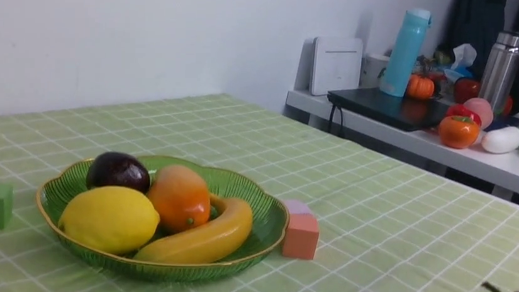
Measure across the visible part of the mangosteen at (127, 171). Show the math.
Actual size ≈ 6.0 cm
Opposite edges: (88, 168), (149, 174)
Size in pixels = √((149 - 88)² + (174 - 168)²) = 61 px
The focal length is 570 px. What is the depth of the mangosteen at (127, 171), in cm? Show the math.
Distance = focal length · actual size / size in pixels = 570 · 6.0 / 61 = 56.1 cm
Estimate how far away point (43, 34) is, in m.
0.834
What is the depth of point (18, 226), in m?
0.569
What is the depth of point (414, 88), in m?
1.518
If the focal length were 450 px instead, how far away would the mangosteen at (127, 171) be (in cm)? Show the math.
Distance = focal length · actual size / size in pixels = 450 · 6.0 / 61 = 44.3 cm
